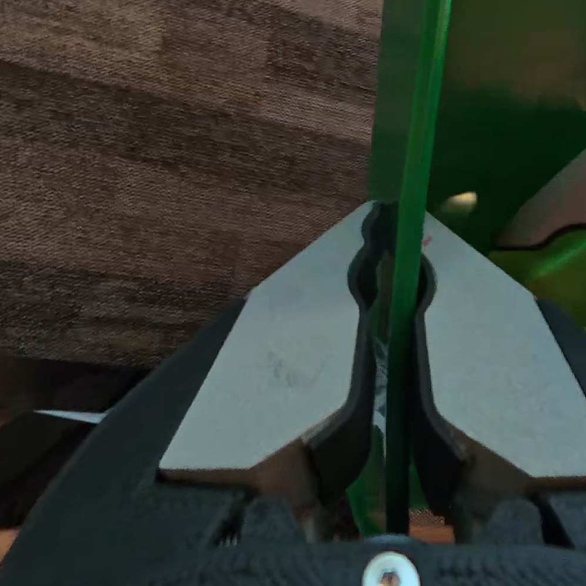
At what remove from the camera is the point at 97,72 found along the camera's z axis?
99.9 centimetres

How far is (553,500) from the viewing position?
5.8cm

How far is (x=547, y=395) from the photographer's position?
0.070 meters

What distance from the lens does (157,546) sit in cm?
6.4

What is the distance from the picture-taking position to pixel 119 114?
1.006 metres

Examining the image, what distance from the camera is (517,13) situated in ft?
0.572

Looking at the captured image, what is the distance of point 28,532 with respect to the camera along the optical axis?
2.72 inches

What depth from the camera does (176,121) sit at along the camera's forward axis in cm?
101.4

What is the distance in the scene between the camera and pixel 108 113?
3.299 ft
